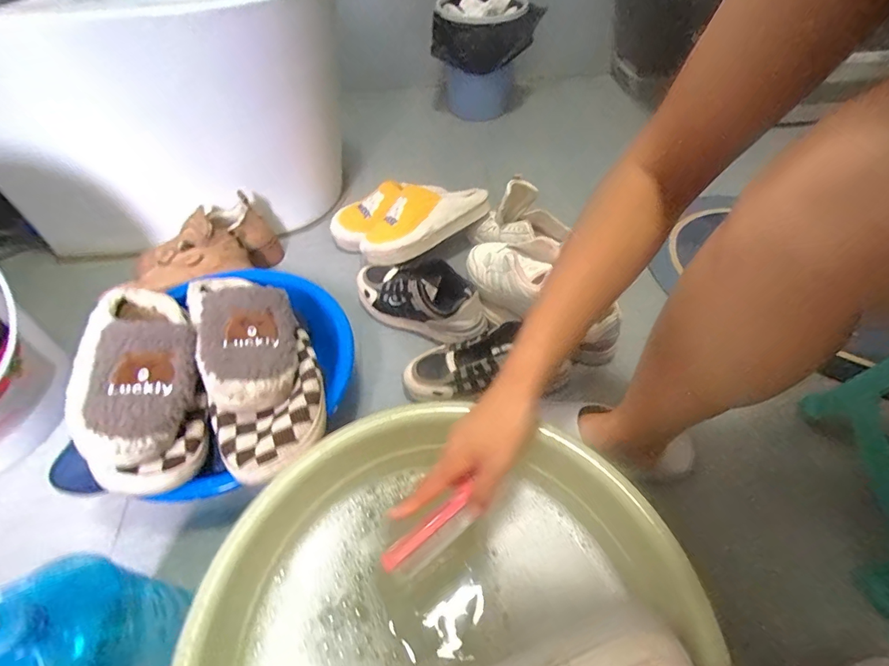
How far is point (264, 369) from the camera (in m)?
0.49
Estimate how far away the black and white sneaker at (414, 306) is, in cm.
71.6
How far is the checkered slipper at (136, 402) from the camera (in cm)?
50.5
